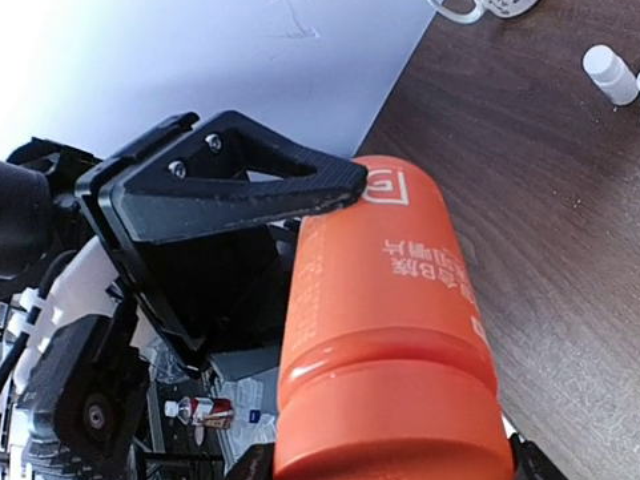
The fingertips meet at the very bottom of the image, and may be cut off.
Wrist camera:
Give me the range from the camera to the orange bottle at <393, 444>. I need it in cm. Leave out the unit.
7.0
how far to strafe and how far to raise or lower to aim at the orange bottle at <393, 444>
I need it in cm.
0.0 left / 2.5 up
